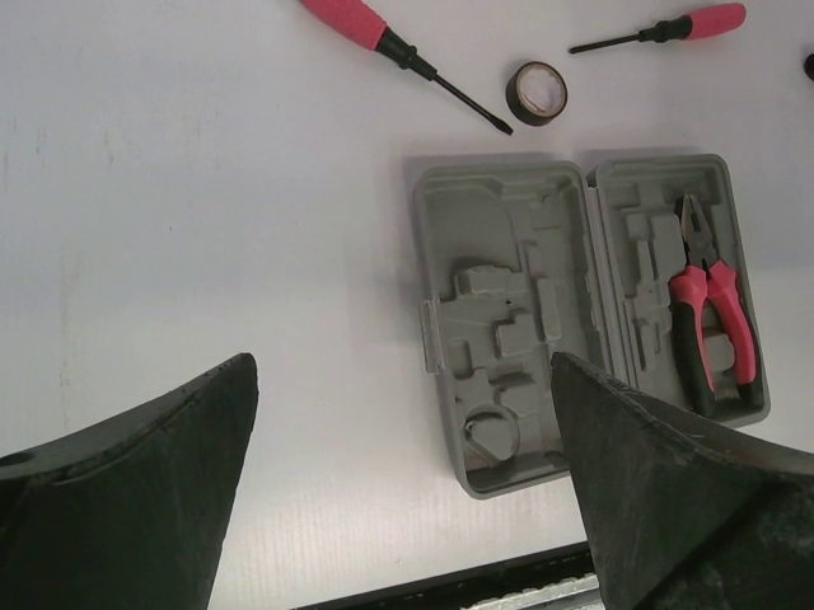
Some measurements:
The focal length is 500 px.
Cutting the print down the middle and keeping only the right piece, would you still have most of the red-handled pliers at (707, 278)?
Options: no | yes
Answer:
yes
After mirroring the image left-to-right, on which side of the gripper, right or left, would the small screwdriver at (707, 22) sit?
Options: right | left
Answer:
left
